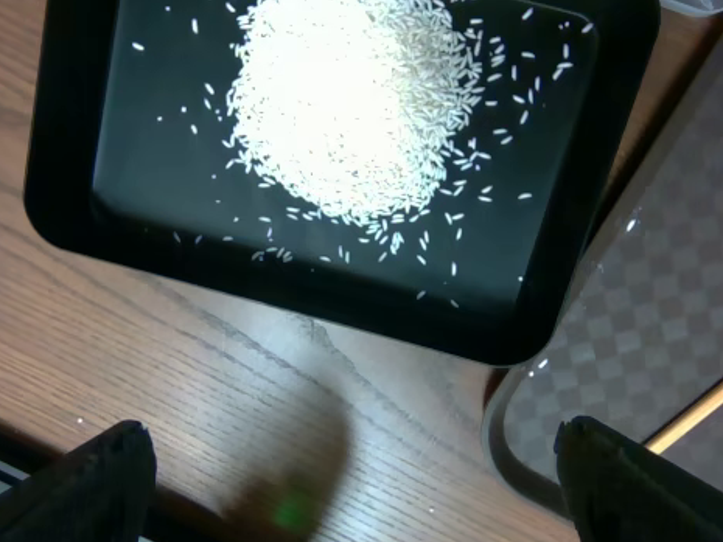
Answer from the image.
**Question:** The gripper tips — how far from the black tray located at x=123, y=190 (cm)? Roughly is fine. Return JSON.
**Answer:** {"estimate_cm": 24}

